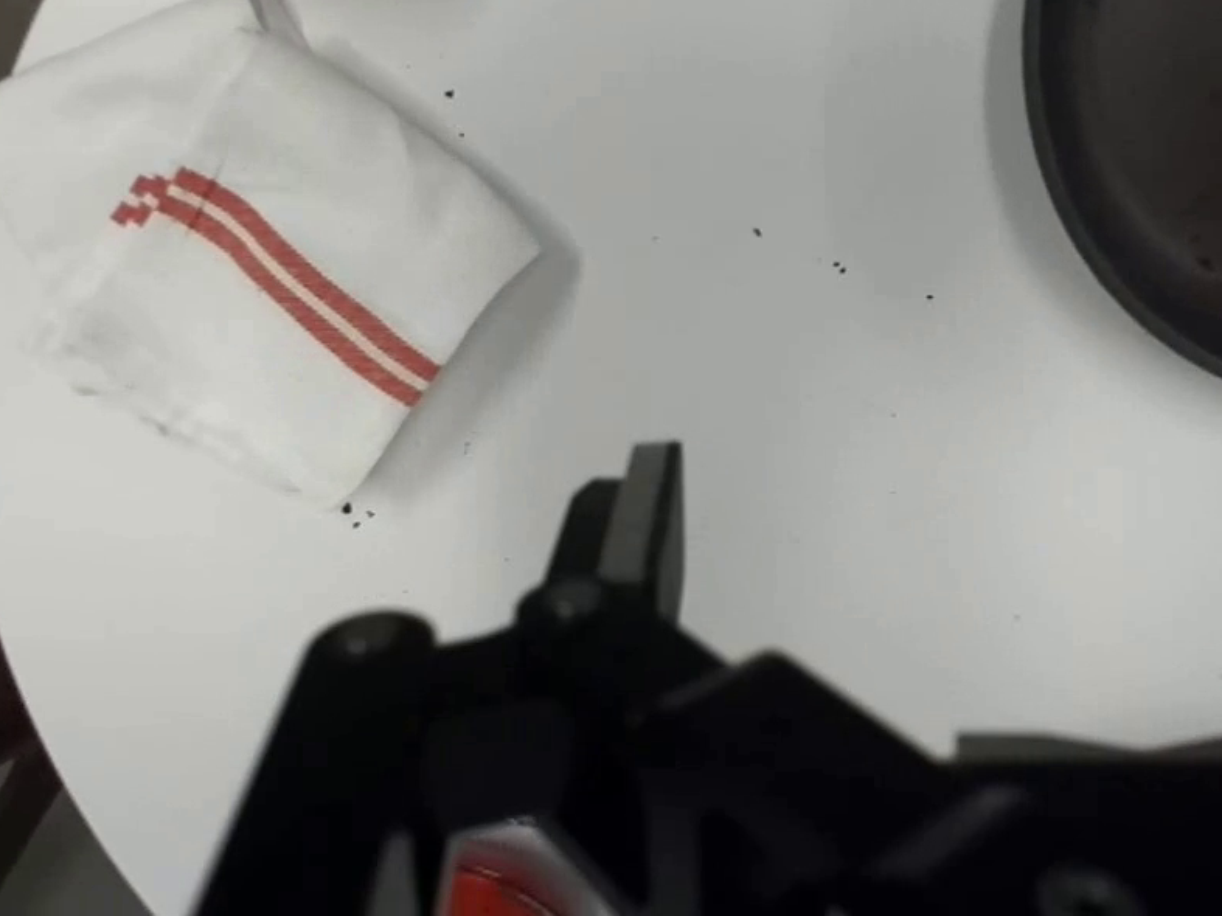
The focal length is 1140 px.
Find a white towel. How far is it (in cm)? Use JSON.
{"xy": [274, 250], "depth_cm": 49.0}
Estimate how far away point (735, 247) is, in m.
0.522
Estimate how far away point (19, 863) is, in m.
0.923
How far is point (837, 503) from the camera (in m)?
0.551
